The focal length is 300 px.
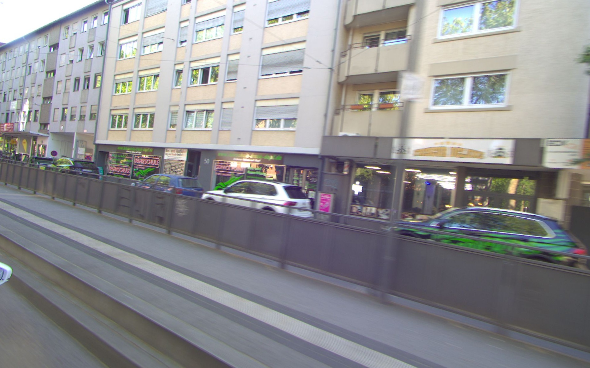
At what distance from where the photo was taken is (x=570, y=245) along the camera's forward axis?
626cm

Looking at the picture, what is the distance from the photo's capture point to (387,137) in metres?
12.6

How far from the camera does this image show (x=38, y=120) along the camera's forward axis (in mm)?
33697

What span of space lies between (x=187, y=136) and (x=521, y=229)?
18401mm

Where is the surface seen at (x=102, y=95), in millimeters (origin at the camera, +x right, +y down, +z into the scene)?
(-16603, -8015, 25996)

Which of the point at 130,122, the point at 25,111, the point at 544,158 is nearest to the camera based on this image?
the point at 544,158

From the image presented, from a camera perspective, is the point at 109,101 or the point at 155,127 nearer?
the point at 155,127

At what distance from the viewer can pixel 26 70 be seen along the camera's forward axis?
36.8 m

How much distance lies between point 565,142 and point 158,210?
10802mm

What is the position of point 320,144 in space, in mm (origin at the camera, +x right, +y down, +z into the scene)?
(1153, -2172, 14456)

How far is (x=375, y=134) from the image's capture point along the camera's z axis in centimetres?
1285

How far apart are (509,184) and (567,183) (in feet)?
5.49

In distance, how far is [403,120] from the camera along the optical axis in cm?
367

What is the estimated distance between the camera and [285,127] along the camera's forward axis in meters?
15.9

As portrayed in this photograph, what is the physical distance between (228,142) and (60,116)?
2376 centimetres

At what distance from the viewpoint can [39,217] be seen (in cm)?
611

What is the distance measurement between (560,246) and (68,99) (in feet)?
124

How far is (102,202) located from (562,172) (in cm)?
1305

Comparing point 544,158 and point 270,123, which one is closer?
point 544,158

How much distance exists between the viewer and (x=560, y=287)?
2970mm

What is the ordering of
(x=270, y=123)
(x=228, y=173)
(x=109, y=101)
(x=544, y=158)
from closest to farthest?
(x=544, y=158)
(x=270, y=123)
(x=228, y=173)
(x=109, y=101)

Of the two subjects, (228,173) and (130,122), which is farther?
(130,122)

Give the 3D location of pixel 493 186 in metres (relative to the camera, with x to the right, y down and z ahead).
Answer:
(8.25, -0.25, 12.70)
